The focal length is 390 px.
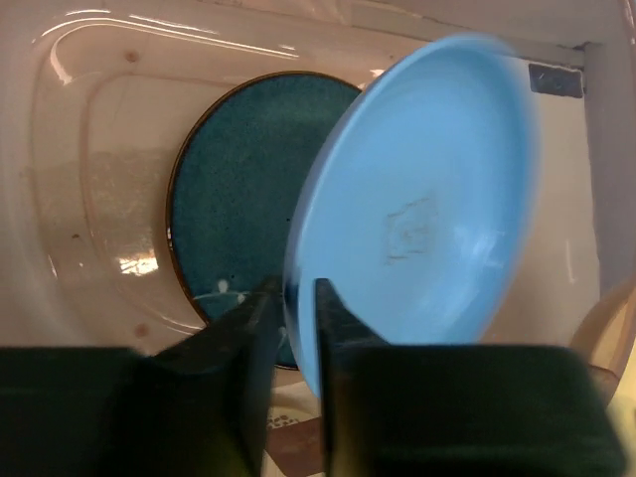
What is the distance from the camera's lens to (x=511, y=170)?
0.249m

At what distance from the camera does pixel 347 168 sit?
168 mm

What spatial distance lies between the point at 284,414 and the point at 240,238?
5.63 inches

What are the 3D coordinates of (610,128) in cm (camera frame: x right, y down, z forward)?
(40.9, -15.5, 52.5)

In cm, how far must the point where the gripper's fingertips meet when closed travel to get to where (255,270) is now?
12.4

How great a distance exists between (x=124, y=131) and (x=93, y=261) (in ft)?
0.291

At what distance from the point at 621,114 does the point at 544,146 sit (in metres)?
0.148

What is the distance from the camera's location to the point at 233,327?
9.4cm

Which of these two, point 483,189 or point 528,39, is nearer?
point 483,189

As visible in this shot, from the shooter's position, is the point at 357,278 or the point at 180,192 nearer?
the point at 357,278

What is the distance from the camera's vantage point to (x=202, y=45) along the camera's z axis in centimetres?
28.4

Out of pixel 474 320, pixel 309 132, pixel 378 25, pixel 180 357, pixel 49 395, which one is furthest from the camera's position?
pixel 378 25

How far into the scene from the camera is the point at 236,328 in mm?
93

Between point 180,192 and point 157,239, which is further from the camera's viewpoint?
point 157,239

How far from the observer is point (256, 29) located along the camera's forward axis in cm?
30.4

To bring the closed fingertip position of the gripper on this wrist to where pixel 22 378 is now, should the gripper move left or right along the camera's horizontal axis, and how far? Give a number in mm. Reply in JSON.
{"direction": "left", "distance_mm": 19}

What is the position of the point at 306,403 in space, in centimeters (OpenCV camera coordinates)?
(-0.3, 13.1, 31.5)

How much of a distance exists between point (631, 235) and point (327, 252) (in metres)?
0.547

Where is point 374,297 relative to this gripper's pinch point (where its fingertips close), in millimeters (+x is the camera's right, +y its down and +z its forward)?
(39, 13, 57)

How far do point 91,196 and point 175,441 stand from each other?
24.5 cm

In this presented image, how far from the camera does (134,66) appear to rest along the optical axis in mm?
263

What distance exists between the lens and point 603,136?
531 millimetres

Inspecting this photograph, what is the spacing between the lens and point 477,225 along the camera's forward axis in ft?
0.832

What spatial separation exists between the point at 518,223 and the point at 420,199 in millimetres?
93

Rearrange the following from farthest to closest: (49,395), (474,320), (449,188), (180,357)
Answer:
1. (474,320)
2. (449,188)
3. (180,357)
4. (49,395)

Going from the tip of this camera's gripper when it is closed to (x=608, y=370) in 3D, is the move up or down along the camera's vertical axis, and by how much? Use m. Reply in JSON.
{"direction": "down", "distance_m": 0.062}

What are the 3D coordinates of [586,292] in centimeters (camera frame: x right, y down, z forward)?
(36.0, 6.6, 50.3)
